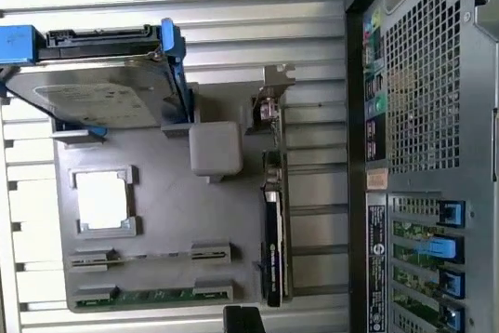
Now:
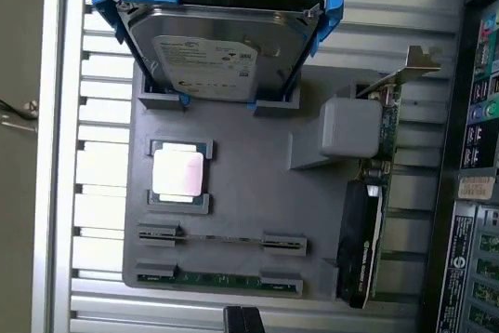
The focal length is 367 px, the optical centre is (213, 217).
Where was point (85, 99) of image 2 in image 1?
[11, 141]
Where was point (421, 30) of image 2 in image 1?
[315, 37]
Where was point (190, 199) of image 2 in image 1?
[118, 224]
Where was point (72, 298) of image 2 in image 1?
[24, 331]
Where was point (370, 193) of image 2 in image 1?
[270, 199]
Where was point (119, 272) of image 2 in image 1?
[64, 300]
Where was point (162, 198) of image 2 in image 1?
[91, 226]
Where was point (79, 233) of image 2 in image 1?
[22, 269]
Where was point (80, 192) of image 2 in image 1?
[18, 229]
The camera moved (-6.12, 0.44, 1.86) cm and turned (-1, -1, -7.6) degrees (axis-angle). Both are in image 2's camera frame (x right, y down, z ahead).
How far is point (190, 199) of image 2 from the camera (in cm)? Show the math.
In image 1: (118, 224)
Lens distortion: small
Without the rotation = (118, 224) rotated by (1, 1, 7.6) degrees = (125, 205)
Disparity in x = 125 - 190 = -65 px
Pixels from centre = 125 - 213 = -88 px
Depth = (focal length × move right - pixels from centre × move ahead) / disparity = (367 × (-6.12) - (-88) × 1.86) / (-65) = (-2246.04 - (-163.68)) / (-65) = -2082.36 / (-65) = 32.0 cm
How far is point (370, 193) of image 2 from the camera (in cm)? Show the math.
In image 1: (270, 199)
Lens distortion: small
Without the rotation = (270, 199) rotated by (1, 1, 7.6) degrees = (279, 201)
Disparity in x = 279 - 370 = -91 px
Pixels from centre = 279 - 213 = 66 px
Depth = (focal length × move right - pixels from centre × move ahead) / disparity = (367 × (-6.12) - 66 × 1.86) / (-91) = (-2246.04 - 122.76) / (-91) = -2368.8 / (-91) = 26.0 cm
